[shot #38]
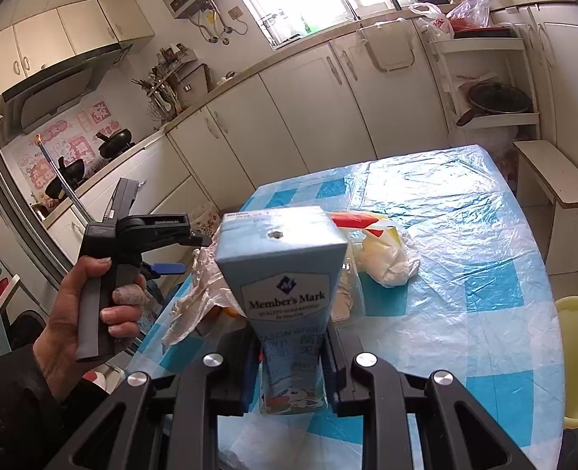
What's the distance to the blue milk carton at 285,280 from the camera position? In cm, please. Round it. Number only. 7
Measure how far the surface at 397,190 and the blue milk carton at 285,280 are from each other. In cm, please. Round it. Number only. 33
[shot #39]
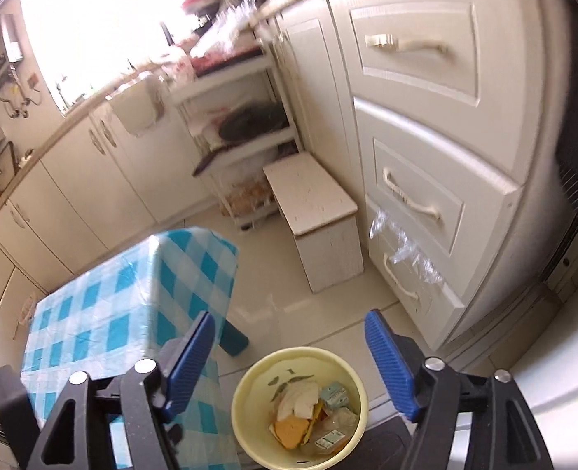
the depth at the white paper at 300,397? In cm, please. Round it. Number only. 44
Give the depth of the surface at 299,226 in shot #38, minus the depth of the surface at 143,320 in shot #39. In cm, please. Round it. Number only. -22
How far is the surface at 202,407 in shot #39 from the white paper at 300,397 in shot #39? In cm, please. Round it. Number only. 21
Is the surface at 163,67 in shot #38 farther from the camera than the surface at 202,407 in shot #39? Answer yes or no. Yes
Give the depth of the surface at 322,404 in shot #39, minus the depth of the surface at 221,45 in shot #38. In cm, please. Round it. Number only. -96
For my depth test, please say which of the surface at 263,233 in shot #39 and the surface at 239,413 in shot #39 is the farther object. surface at 263,233 in shot #39
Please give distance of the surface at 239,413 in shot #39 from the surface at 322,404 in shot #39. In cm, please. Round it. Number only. 19
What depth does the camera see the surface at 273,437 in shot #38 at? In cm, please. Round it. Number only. 15
